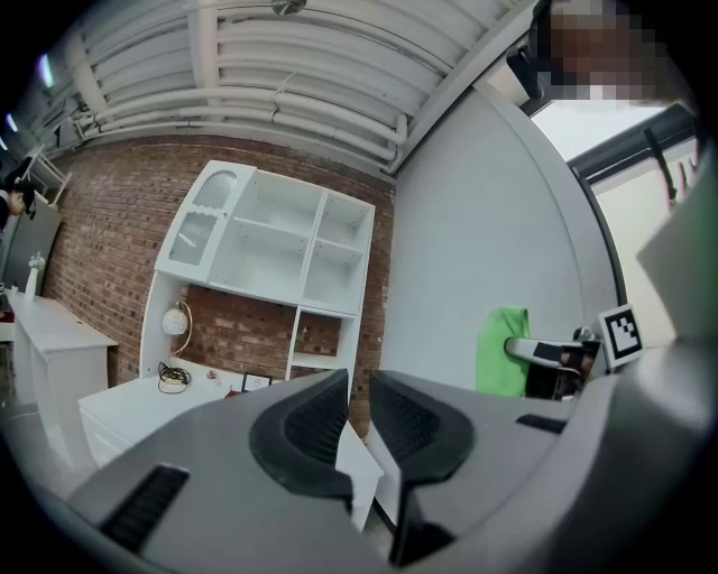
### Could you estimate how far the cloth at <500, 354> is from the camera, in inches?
Roughly 7.2 inches.

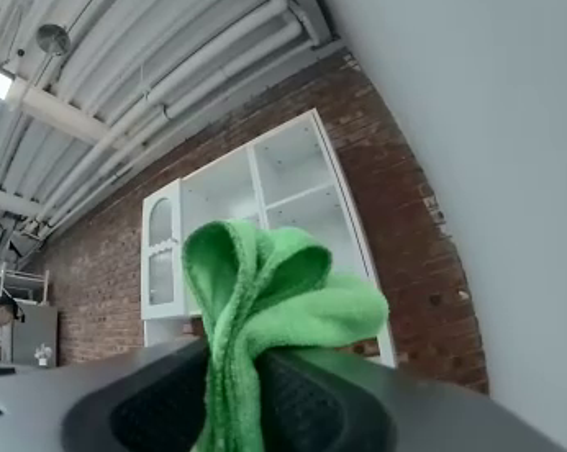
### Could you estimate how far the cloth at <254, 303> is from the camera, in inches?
Roughly 3.8 inches.

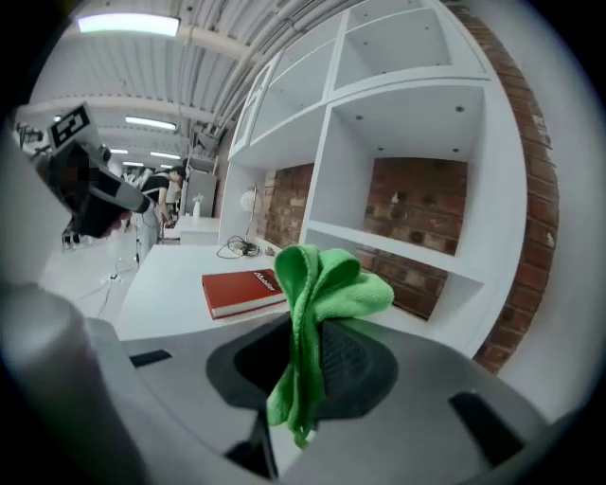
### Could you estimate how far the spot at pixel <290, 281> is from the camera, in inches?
Roughly 4.0 inches.

